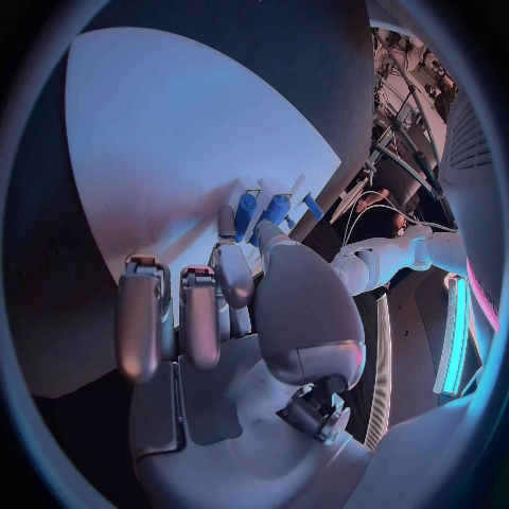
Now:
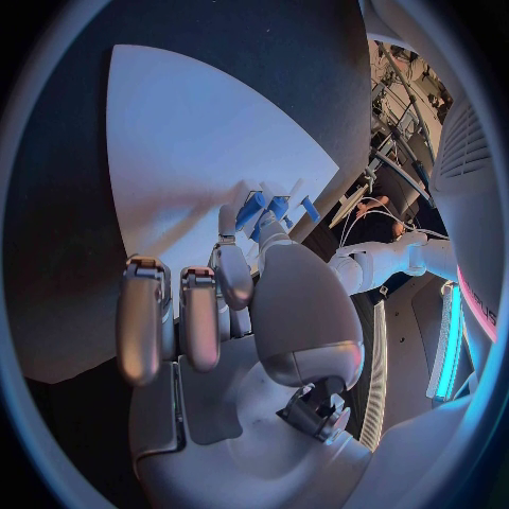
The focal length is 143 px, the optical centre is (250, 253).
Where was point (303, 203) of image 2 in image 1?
[305, 200]
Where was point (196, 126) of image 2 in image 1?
[175, 116]
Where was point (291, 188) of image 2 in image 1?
[292, 185]
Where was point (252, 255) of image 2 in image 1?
[252, 258]
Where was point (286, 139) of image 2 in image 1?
[286, 129]
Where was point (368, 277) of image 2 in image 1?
[374, 275]
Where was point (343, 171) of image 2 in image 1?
[345, 164]
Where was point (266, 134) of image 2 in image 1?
[263, 123]
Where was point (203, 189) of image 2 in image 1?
[190, 192]
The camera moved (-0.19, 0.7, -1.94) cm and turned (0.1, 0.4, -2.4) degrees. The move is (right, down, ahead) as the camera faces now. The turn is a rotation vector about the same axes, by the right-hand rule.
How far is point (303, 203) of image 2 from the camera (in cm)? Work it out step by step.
Match in image 1: (305, 200)
Lens distortion: too large to triangulate
Depth by eye ≈ 26.1 cm
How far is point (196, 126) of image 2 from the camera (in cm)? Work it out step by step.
Match in image 1: (175, 116)
Lens distortion: too large to triangulate
Depth by eye ≈ 7.3 cm
